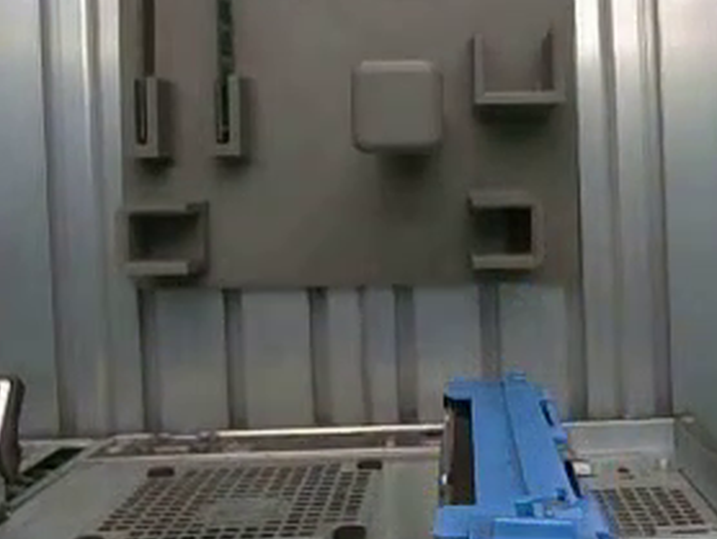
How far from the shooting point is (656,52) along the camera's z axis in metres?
0.463

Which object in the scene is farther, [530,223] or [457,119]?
[457,119]

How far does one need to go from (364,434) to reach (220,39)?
0.186m

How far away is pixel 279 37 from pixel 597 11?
0.485 ft

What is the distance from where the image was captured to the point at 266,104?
1.547 ft

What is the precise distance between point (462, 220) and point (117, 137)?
0.544 ft

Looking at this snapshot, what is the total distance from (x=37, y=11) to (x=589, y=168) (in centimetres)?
26.8

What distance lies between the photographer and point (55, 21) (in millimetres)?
486

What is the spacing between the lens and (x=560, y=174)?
465 mm

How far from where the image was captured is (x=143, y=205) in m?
0.440

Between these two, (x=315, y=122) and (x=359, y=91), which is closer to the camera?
(x=359, y=91)

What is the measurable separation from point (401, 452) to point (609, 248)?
0.454 ft

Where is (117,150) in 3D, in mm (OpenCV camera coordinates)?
(-112, -56, 487)

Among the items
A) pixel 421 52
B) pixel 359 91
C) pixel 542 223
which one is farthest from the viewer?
pixel 421 52

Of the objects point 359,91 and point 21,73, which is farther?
point 21,73

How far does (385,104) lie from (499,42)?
0.152 metres

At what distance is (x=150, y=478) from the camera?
41.0 cm

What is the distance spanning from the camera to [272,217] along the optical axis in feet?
1.559

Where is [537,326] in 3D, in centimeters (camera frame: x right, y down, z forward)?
(8.4, 2.6, 47.4)

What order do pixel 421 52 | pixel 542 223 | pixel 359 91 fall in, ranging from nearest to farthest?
pixel 359 91
pixel 542 223
pixel 421 52

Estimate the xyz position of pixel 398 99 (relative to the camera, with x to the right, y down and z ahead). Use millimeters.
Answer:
(13, -55, 327)

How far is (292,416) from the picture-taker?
48.7cm

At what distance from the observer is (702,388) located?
0.469 metres
